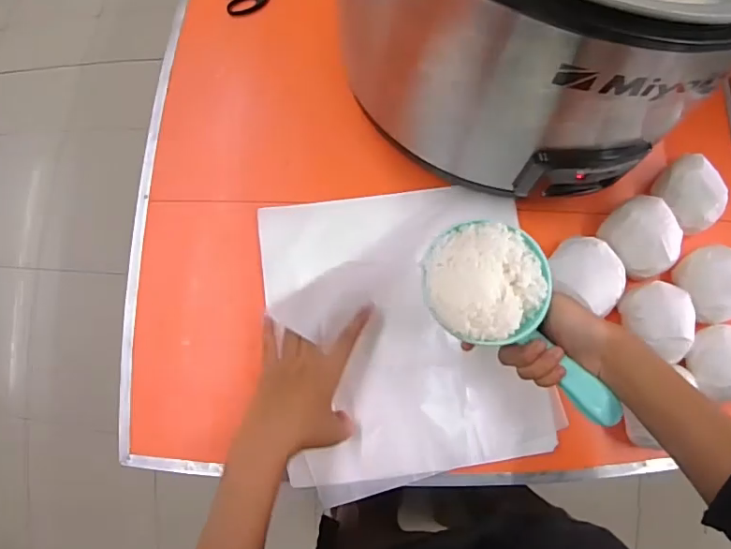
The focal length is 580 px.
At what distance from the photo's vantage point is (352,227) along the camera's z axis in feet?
1.821

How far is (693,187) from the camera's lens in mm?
511

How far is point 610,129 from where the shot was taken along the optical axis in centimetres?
45.7

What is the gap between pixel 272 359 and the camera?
1.593 ft

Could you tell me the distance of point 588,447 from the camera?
1.646 feet

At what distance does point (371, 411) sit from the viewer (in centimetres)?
51.6

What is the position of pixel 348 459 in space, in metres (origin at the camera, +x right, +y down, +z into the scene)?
(-0.018, 0.169, 0.506)

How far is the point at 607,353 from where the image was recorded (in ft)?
1.329

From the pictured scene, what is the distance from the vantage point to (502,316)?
0.401 meters

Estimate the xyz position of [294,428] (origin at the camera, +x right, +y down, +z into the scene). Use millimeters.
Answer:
(-56, 119, 432)

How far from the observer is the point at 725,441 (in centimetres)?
32.5

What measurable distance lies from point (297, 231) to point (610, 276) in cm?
30.0

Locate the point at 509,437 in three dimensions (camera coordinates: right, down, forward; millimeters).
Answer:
(131, 152, 505)

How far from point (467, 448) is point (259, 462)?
0.198 m
